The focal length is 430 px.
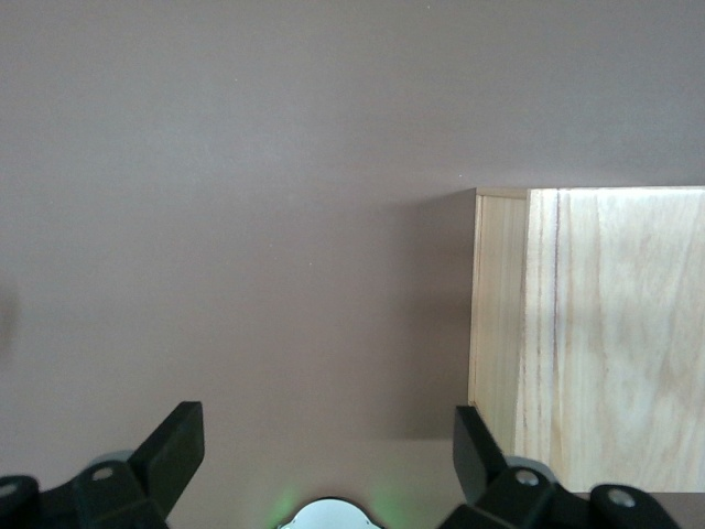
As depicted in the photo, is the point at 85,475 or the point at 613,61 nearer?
the point at 85,475

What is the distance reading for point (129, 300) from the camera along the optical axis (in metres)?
0.672

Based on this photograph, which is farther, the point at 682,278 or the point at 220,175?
the point at 220,175

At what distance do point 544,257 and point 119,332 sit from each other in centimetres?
63.4

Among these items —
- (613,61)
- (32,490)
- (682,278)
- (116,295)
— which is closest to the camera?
(32,490)

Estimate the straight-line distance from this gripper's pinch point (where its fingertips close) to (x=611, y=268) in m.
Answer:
0.392

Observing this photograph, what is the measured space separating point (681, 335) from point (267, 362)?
1.801 feet

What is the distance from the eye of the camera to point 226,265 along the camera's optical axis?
65.9 cm

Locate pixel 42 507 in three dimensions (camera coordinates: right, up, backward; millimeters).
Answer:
(-75, -57, -102)

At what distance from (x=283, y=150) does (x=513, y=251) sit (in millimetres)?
356

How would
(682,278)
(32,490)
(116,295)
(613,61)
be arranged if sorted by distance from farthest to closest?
1. (116,295)
2. (613,61)
3. (682,278)
4. (32,490)

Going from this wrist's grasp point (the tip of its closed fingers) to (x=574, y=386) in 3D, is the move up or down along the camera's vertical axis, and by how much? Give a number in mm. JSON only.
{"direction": "down", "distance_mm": 65}

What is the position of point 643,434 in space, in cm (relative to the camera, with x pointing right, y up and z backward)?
(32.2, -18.5, -47.3)

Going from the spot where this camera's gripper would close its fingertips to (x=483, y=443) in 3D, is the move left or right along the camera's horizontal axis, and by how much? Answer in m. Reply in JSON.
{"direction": "right", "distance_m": 0.047}

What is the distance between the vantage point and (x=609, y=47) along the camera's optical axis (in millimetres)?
593

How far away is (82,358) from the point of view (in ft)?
2.268

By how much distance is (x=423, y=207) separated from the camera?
2.092 ft

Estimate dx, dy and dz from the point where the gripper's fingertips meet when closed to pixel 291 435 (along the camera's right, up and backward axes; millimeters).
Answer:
(-97, -216, -546)

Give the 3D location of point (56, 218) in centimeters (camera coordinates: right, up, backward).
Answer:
(-46.0, 7.8, -65.0)

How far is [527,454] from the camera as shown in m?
0.478

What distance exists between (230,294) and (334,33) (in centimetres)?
41.2

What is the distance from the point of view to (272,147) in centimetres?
62.6

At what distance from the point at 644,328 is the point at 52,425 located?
88.4 cm

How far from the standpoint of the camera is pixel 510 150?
2.034 feet

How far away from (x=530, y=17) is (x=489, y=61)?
0.078 m

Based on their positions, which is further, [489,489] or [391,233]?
[391,233]

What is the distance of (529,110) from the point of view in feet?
2.000
